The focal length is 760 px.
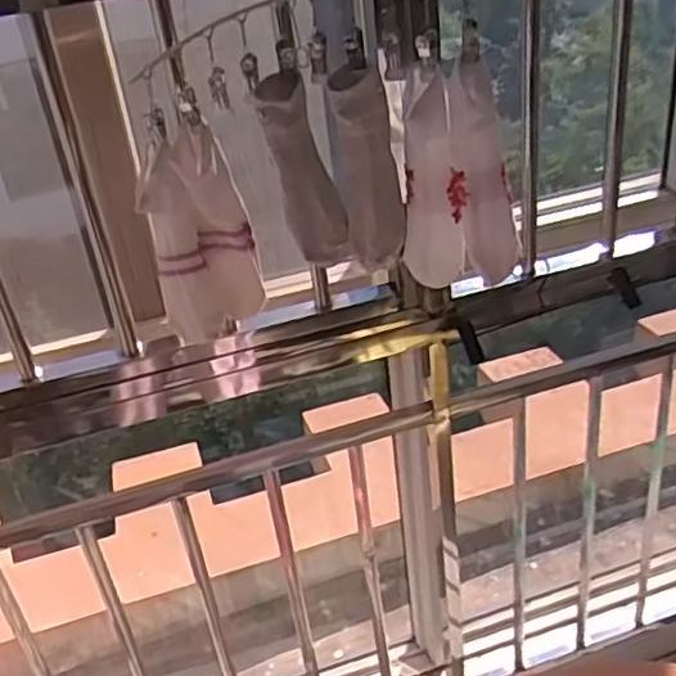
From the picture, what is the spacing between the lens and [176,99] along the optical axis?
2.615 ft

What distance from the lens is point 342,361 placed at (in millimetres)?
2207

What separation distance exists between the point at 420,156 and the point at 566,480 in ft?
4.226

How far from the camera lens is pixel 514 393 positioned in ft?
7.996

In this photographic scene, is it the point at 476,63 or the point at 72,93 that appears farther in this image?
the point at 72,93

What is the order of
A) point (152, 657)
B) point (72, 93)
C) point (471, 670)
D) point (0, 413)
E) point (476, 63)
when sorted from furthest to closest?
1. point (0, 413)
2. point (152, 657)
3. point (471, 670)
4. point (72, 93)
5. point (476, 63)

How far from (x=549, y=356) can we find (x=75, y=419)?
4.993 ft

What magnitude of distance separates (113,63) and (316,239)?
303 mm

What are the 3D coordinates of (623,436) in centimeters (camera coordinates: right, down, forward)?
(65.3, 22.5, 174.8)

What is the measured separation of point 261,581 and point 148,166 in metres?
1.342

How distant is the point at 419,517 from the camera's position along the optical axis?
4.440 feet

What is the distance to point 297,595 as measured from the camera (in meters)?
1.210

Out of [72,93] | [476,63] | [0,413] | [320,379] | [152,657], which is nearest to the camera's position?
[476,63]

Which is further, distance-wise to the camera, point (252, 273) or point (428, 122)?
point (252, 273)

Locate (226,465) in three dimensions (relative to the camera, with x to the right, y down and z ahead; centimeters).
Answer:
(-30.8, 35.4, 210.2)

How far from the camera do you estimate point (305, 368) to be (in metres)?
2.293

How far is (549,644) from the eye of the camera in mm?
1483

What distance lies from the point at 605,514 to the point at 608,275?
1088 mm

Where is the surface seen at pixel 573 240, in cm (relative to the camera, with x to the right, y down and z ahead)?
(34.2, -14.1, 111.1)

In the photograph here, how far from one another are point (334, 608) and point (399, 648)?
29.4cm

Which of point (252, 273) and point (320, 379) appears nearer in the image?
point (252, 273)

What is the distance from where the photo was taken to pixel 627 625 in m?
1.509

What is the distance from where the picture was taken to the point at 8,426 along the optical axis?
2.074 m
